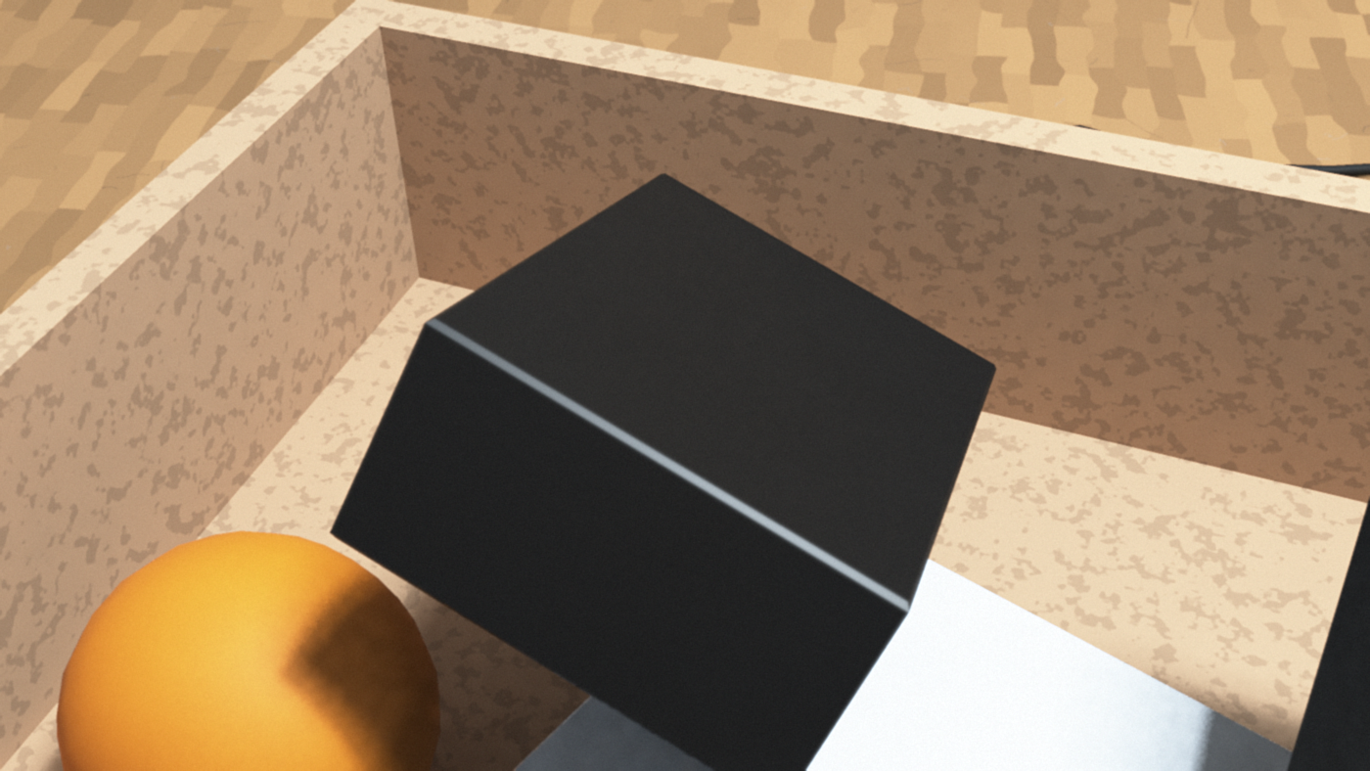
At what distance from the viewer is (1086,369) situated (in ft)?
1.181

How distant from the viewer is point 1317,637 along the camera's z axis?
0.326m

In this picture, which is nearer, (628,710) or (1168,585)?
(628,710)

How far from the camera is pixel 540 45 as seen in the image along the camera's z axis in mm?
366

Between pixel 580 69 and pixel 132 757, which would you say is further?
pixel 580 69

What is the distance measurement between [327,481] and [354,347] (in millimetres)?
45

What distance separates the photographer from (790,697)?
8.35 inches

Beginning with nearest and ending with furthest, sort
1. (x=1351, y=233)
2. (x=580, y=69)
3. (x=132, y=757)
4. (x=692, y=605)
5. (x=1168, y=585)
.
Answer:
(x=692, y=605) → (x=132, y=757) → (x=1351, y=233) → (x=1168, y=585) → (x=580, y=69)

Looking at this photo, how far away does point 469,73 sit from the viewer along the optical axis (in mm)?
373

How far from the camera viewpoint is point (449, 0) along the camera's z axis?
54.1cm

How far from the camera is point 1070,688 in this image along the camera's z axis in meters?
0.268

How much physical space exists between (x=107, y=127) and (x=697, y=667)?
13.41 inches

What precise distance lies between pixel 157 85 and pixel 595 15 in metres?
0.139

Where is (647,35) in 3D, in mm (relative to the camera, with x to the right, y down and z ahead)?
(-12, -111, 521)

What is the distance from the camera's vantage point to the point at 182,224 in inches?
12.69

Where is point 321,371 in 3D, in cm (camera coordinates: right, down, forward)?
(-8.6, -0.3, 38.6)

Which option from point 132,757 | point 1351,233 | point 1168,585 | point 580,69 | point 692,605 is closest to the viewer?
point 692,605

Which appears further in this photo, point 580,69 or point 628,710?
point 580,69

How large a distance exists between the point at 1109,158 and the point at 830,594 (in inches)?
6.14

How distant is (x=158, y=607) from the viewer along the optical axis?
257 mm

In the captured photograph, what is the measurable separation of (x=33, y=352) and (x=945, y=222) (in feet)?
0.601

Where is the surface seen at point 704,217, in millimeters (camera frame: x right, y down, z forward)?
(3, -30, 293)

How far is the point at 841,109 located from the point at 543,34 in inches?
2.87
